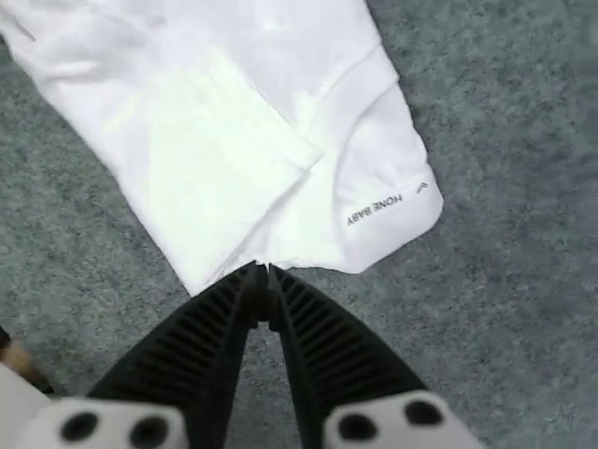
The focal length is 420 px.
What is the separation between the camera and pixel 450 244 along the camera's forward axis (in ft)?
0.751

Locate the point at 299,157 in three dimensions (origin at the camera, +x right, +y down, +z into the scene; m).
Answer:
(0.003, -0.029, 0.200)

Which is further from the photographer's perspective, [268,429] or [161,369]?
[268,429]

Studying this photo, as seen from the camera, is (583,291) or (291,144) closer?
(291,144)

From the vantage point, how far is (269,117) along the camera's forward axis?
19.5 centimetres

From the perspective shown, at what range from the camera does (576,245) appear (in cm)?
23.4

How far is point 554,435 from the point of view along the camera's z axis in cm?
30.2

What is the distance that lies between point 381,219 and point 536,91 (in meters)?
0.093

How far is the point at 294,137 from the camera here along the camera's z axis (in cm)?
19.7

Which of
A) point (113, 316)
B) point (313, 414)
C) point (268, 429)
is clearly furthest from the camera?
point (268, 429)

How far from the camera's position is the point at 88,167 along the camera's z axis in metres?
0.202

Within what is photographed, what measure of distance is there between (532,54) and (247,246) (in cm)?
16.0

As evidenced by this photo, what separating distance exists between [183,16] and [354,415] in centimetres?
16.6

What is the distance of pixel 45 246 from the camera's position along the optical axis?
8.57 inches

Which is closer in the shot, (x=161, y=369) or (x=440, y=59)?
(x=161, y=369)

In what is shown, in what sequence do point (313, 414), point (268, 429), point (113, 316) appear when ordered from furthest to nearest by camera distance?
point (268, 429) → point (113, 316) → point (313, 414)

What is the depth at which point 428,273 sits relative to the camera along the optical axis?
235mm

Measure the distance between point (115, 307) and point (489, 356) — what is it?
8.77 inches

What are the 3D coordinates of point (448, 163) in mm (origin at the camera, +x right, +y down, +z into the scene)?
(76, -28, 210)

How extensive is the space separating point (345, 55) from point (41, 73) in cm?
13.0

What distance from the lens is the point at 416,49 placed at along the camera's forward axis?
0.188 meters

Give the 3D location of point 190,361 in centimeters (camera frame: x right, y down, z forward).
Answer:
(-2.2, 3.0, 9.0)

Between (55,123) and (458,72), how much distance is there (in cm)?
18.4
